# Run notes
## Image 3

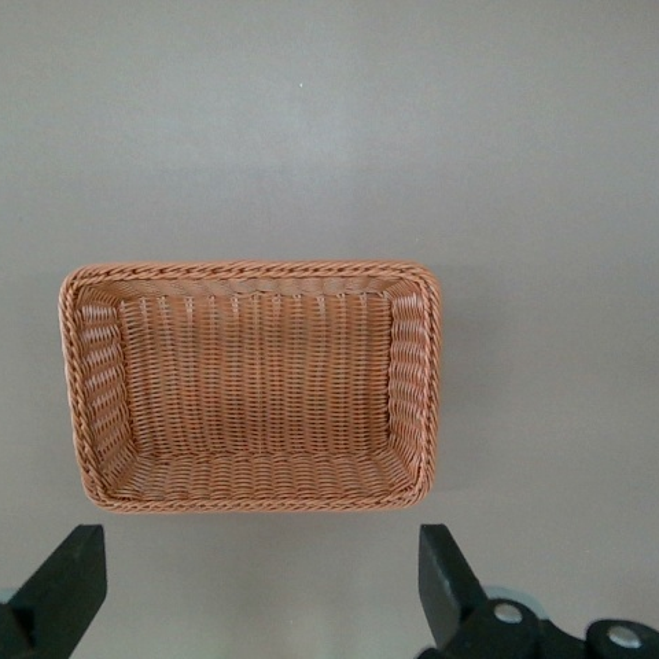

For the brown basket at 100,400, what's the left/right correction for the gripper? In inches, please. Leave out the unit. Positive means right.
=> -7.1
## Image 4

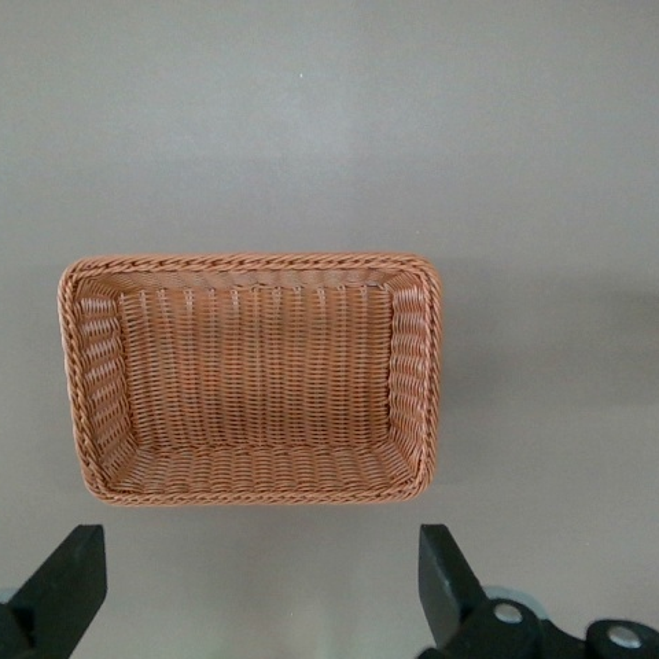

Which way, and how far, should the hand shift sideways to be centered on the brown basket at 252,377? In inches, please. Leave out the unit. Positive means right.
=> -1.4
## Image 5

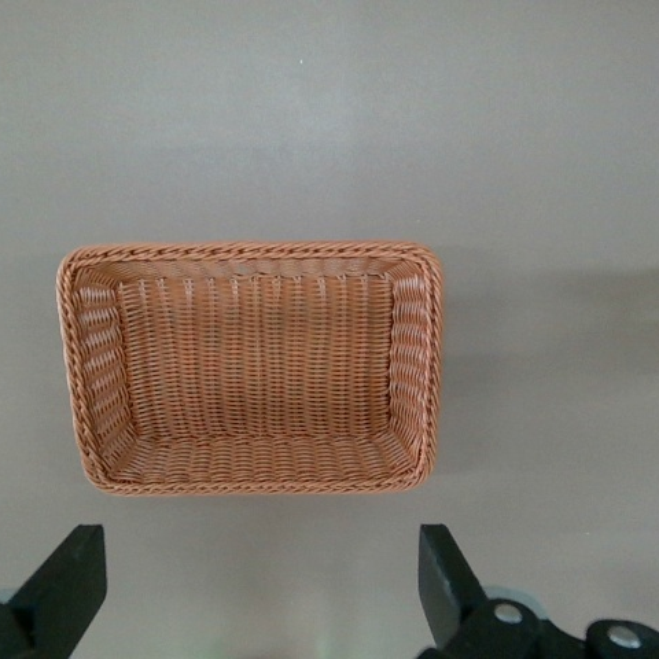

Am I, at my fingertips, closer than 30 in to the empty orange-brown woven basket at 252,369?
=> yes
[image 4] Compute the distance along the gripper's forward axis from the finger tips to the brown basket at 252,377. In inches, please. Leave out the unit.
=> 15.2
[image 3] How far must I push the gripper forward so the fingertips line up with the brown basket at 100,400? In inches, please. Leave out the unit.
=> 13.8
